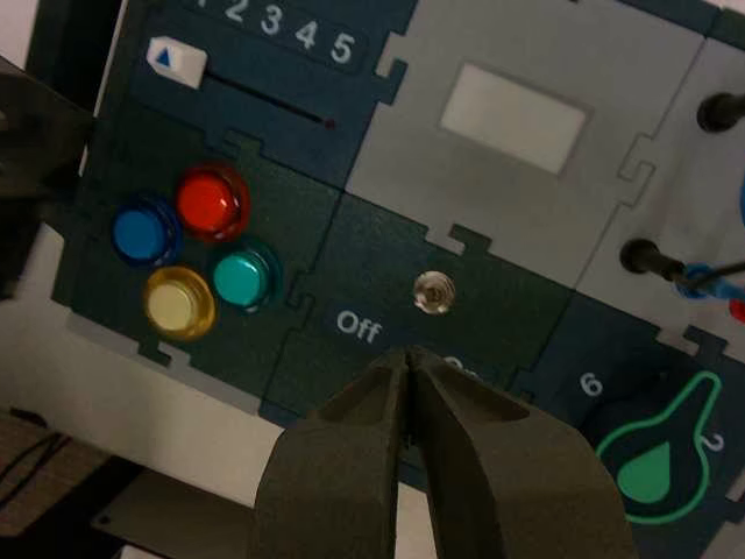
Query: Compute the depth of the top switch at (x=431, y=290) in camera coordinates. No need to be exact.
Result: The depth is 21 centimeters.
